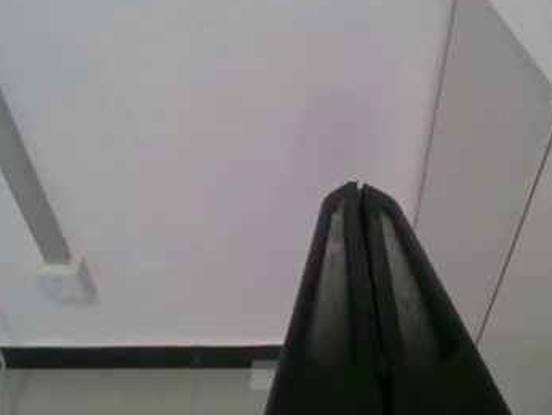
the spot at pixel x=29, y=366/the spot at pixel x=408, y=119 closer to camera - The spot at pixel x=408, y=119.
the spot at pixel x=229, y=193 distance to camera - 0.722 metres.
the spot at pixel x=306, y=2 camera distance - 0.552 metres.
measured distance the spot at pixel x=306, y=2 to the spot at pixel x=229, y=193 - 0.274 metres.
the spot at pixel x=132, y=332 observed depth - 0.942 metres.
measured depth of the spot at pixel x=47, y=377 - 1.009 metres.
the spot at pixel x=48, y=237 range from camera - 0.776 metres.
